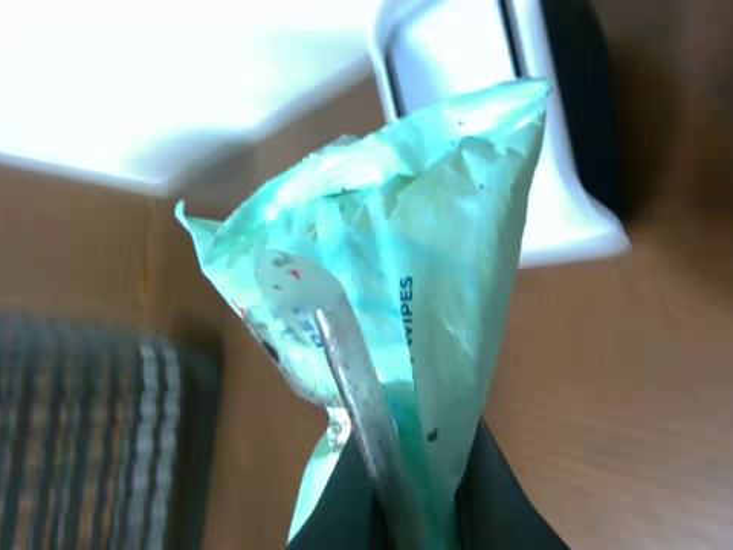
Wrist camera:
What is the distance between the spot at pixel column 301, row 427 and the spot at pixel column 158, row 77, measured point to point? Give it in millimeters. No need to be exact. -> About 340 mm.
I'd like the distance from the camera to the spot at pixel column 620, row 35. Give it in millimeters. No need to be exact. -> About 216 mm.
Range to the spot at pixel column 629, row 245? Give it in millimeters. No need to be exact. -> About 205 mm.
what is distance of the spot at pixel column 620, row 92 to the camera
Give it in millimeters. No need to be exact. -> About 214 mm.
